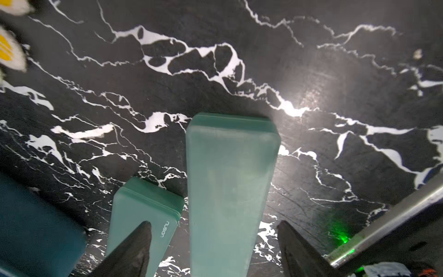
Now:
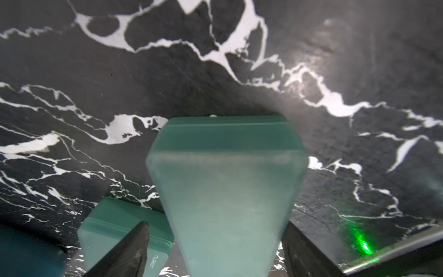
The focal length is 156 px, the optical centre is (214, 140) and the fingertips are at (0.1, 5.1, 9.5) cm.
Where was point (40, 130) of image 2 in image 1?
[102, 121]
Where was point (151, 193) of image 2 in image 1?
[168, 173]
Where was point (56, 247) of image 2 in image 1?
[82, 228]
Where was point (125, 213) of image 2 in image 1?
[147, 189]
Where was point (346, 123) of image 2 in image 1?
[298, 121]
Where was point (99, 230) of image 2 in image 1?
[130, 196]
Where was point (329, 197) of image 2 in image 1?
[299, 181]
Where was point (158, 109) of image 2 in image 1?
[181, 109]
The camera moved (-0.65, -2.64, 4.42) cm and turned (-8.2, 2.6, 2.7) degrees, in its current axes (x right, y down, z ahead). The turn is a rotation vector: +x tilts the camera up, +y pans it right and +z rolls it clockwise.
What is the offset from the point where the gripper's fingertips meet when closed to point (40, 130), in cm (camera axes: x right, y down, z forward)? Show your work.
Same point in image 1: (102, 121)
Lens distortion: small
Without the rotation = (102, 121) rotated by (8.2, -2.6, -2.7) degrees = (86, 103)
Parallax in x = 86 - 40 = 46 px
Pixels from centre = 86 - 214 = -128 px
Depth = (focal length * move right - pixels from centre * move ahead) / parallax = (156 * (-0.65) - (-128) * 4.42) / 46 = (-101.4 - (-565.76)) / 46 = 464.36 / 46 = 10.1 cm
Right of the camera = (x - centre x) * depth / focal length = (40 - 214) * 10.1 / 156 = -11.3 cm
Down from the camera = (y - centre y) * depth / focal length = (130 - 140) * 10.1 / 156 = -0.6 cm
From the fingertips = (right, down, depth) - fingertips = (-11.3, -0.6, 10.1) - (0.1, 5.1, 9.5) = (-11.4, -5.7, 0.6) cm
Between the fingers? no
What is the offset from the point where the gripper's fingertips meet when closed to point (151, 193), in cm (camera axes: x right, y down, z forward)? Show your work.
Same point in image 1: (168, 173)
Lens distortion: small
Without the rotation = (168, 173) rotated by (8.2, -2.6, -2.7) degrees = (162, 153)
Parallax in y = 153 - 193 = -40 px
Pixels from centre = 153 - 140 = 13 px
Depth = (focal length * move down - pixels from centre * move ahead) / parallax = (156 * (-2.64) - 13 * 4.42) / (-40) = (-411.84 - 57.46) / (-40) = -469.3 / (-40) = 11.7 cm
Right of the camera ≈ -4.8 cm
Down from the camera ≈ 3.7 cm
From the fingertips = (right, down, depth) - fingertips = (-4.8, 3.7, 11.7) - (0.1, 5.1, 9.5) = (-4.9, -1.4, 2.2) cm
Between the fingers? no
